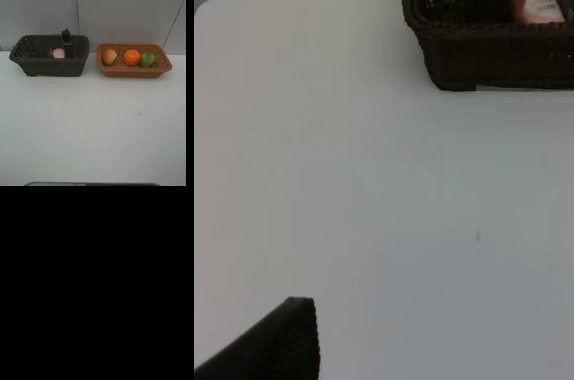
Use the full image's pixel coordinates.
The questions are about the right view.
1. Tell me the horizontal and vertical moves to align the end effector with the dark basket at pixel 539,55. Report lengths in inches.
Slide 4 inches to the right and 0 inches up.
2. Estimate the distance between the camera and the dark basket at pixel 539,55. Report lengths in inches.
21 inches from the camera.
